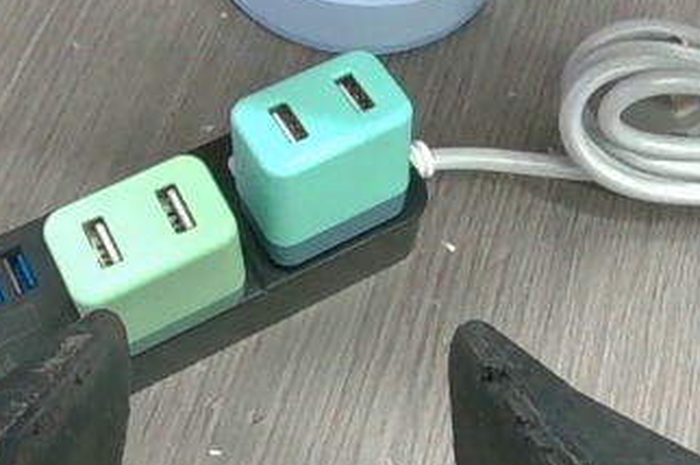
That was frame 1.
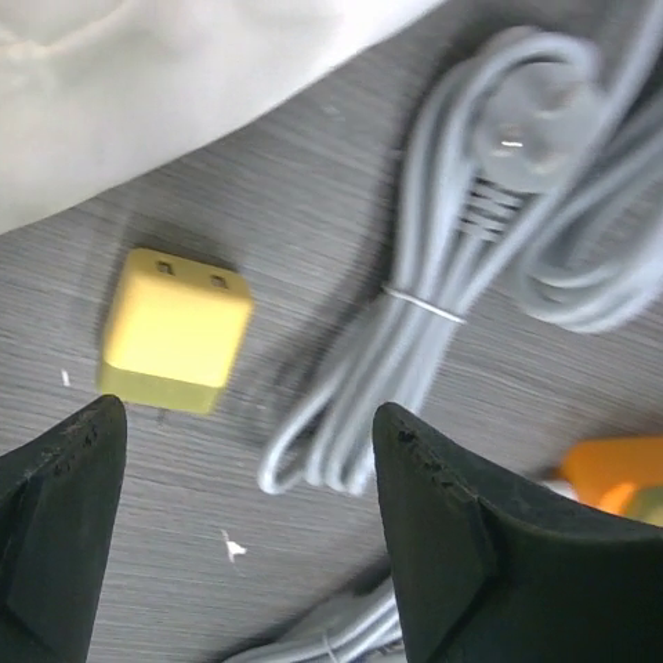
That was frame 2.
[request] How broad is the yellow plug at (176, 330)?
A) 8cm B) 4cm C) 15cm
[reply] B)
